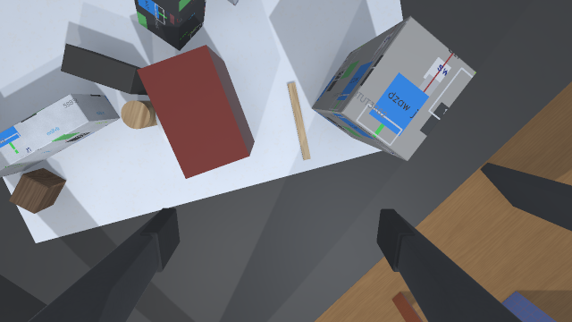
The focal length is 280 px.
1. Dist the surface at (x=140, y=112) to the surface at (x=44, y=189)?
6 inches.
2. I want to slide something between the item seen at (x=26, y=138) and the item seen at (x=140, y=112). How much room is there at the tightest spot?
1 inch.
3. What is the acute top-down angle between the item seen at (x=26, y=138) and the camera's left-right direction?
28 degrees.
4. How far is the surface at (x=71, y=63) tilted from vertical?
90 degrees.
